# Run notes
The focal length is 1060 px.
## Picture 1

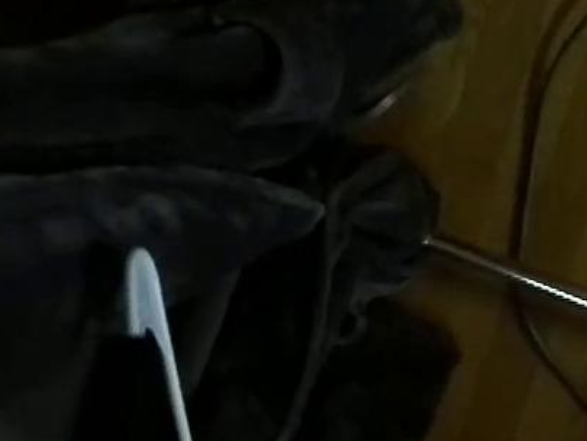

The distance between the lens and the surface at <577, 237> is one hundred ten centimetres.
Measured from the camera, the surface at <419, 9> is one hundred three centimetres away.
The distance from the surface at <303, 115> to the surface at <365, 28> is seventeen centimetres.
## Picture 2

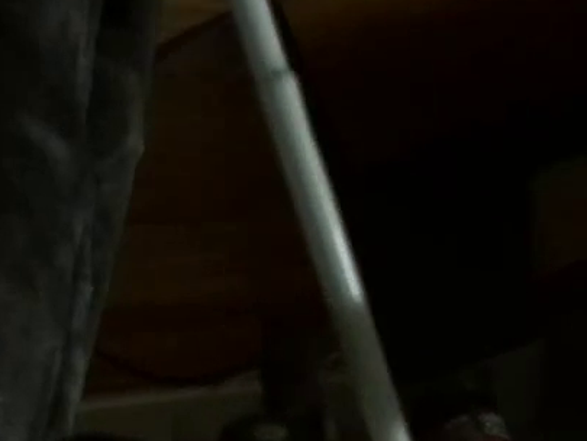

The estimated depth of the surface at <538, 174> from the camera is ninety-eight centimetres.
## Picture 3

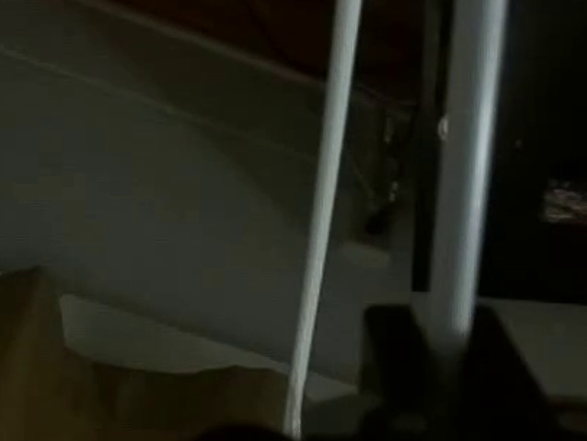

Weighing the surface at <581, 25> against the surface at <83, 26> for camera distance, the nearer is the surface at <581, 25>.
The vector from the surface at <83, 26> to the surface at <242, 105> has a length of twenty-eight centimetres.
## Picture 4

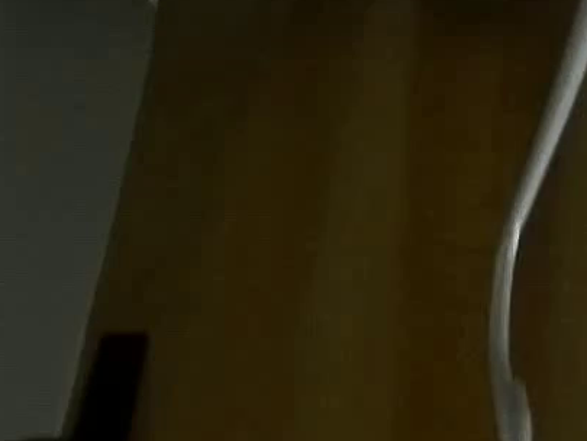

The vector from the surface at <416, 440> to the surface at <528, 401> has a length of eleven centimetres.
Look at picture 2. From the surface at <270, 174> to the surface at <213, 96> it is thirteen centimetres.
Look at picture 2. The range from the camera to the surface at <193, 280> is one hundred twenty-five centimetres.
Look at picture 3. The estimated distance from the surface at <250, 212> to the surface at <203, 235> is nine centimetres.
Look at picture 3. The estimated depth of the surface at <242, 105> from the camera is one hundred seventy-four centimetres.
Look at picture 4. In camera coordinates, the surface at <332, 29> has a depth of one hundred twenty-two centimetres.
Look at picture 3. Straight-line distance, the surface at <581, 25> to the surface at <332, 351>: sixty-two centimetres.
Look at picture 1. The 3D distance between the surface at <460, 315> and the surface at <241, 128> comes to forty-two centimetres.
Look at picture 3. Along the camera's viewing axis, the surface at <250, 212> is one hundred sixty-two centimetres out.
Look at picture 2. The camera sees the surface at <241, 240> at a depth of one hundred twenty-two centimetres.
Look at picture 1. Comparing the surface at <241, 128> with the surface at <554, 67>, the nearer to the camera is the surface at <241, 128>.
